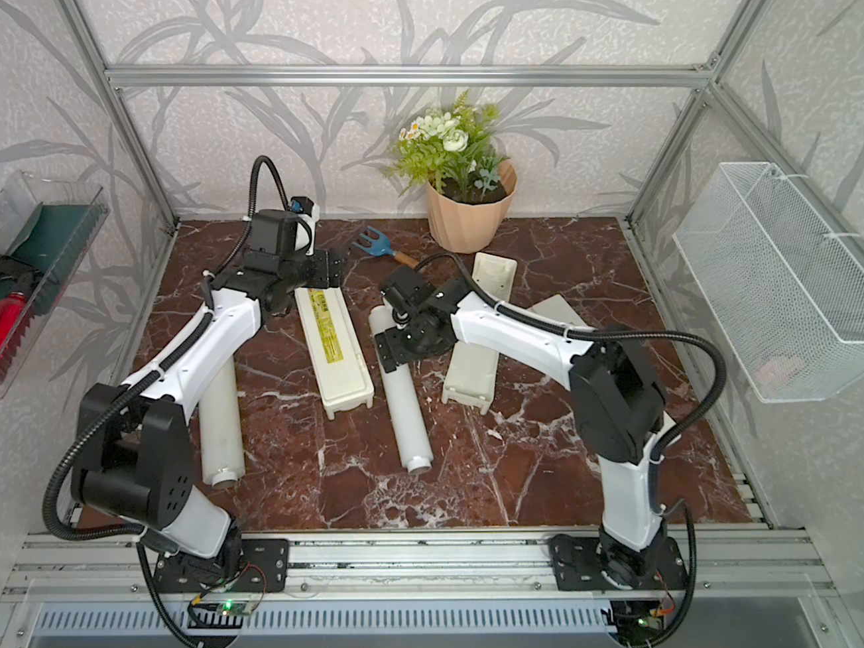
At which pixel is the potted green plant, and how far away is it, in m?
(452, 152), 0.933 m
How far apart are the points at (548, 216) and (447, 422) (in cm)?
62.3
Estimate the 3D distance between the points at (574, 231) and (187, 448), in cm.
102.3
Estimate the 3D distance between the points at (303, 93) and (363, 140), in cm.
16.9
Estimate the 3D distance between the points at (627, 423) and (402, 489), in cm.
44.2
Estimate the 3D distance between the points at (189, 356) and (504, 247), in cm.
84.6
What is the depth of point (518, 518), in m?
0.796
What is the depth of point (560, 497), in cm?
81.9
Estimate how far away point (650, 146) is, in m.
1.118
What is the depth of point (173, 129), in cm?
107.5
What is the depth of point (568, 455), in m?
0.863
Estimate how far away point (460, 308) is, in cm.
64.2
